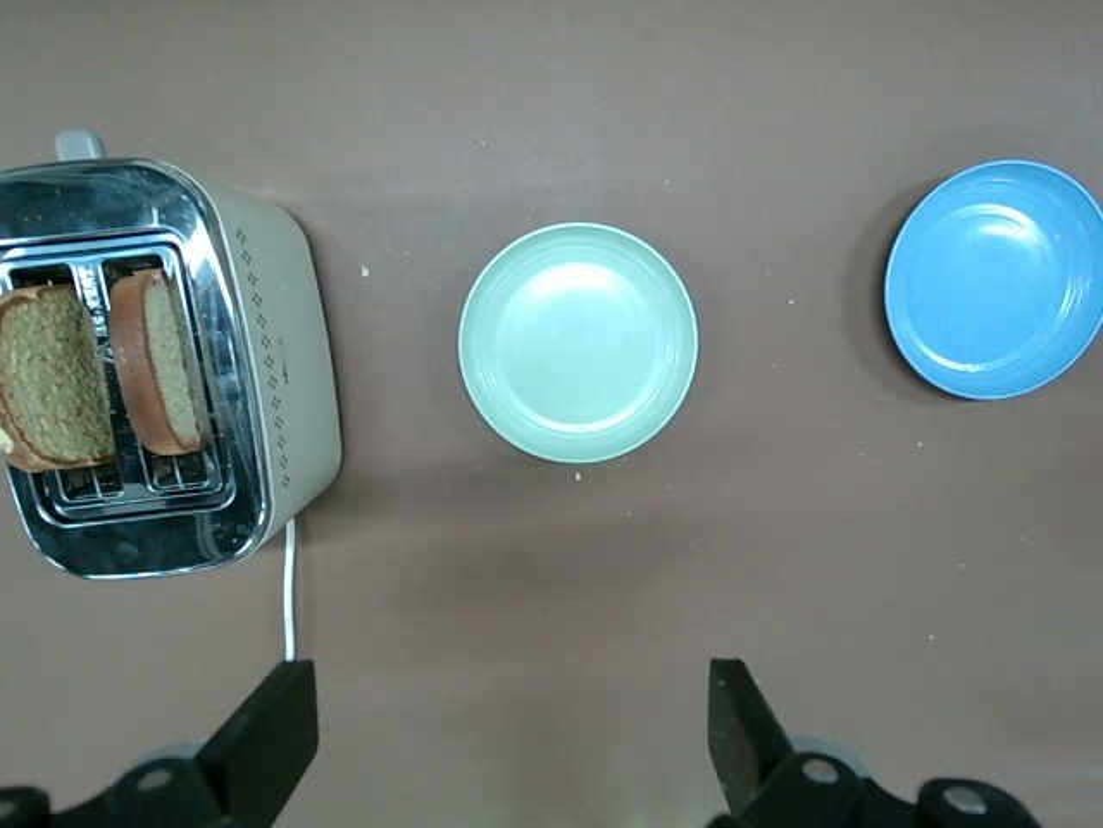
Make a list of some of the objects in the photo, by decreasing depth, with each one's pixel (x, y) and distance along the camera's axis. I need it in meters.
blue plate: [993, 290], 0.571 m
mint green plate: [578, 342], 0.571 m
silver toaster: [243, 273], 0.405 m
bread slice: [54, 397], 0.378 m
bread slice: [157, 371], 0.354 m

